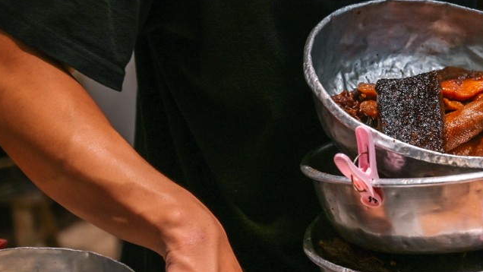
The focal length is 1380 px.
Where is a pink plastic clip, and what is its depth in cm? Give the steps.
Position in the image: (362, 168)
Endpoints: (357, 127), (370, 207)
Size in the image = √((370 - 357)² + (207 - 127)²) = 81 px
Physical size ≈ 6.6 cm
Depth = focal length × physical size / size in the image = 1380 × 6.6 / 81 = 112.4 cm
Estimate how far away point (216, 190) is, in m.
1.451
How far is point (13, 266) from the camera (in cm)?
126.1
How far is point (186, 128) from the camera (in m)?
1.446
